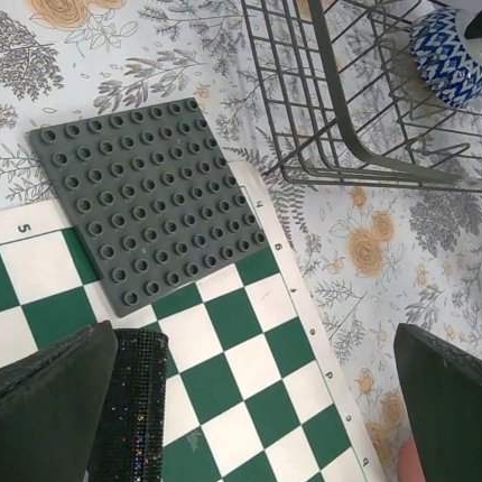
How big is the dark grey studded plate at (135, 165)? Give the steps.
Actual size ≈ 12.4 cm
Edge pixels: (110, 115), (193, 281)
Apparent size = √((193 − 110)² + (281 − 115)²) = 186 px
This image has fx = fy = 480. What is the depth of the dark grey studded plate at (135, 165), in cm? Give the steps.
Distance from the camera = focal length × actual size / apparent size = 480 × 12.4 / 186 = 32.0 cm
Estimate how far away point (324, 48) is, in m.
0.315
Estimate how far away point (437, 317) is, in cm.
48.0
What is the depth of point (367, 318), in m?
0.425
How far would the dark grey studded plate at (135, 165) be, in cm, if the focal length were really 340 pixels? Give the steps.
Distance from the camera = focal length × actual size / apparent size = 340 × 12.4 / 186 = 22.7 cm
